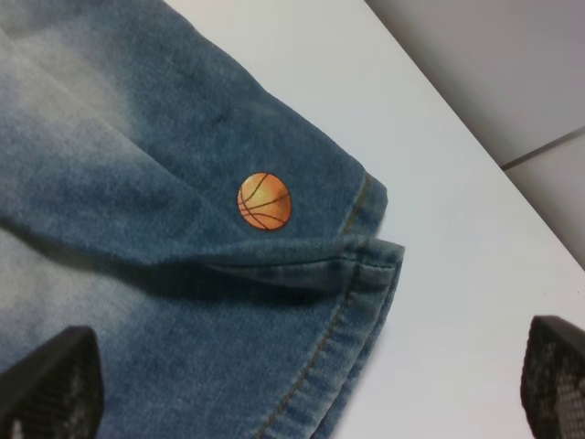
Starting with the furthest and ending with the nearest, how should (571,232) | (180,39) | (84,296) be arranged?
(571,232) → (180,39) → (84,296)

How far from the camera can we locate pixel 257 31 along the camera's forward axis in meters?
0.294

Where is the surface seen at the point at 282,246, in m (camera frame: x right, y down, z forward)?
(-0.005, 0.011, 0.222)

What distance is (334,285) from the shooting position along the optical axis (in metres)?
0.241

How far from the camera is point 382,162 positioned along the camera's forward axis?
0.306 metres

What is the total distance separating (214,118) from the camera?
0.258 m

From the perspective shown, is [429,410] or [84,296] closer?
[84,296]

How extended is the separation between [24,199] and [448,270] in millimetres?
211

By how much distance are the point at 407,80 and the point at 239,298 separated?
0.574ft

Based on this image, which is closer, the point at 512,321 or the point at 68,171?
the point at 68,171

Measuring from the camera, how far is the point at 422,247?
301 mm

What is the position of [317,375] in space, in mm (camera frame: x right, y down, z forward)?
(9, 67, 241)

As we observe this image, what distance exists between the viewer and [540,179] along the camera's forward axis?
1.093 ft

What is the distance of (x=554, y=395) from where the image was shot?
0.099 metres

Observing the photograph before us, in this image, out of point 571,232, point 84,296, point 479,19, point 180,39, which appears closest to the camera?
point 84,296

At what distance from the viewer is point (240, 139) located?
0.855 ft

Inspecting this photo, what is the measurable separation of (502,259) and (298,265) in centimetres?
15.4

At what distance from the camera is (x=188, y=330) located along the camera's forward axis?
0.224 m

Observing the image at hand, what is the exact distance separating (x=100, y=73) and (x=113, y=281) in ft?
0.299

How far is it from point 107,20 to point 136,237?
4.01 inches

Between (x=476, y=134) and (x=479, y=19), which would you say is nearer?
(x=479, y=19)

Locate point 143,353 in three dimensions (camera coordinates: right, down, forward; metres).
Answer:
(-0.059, 0.052, 0.215)

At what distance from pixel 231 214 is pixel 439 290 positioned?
12.4 centimetres
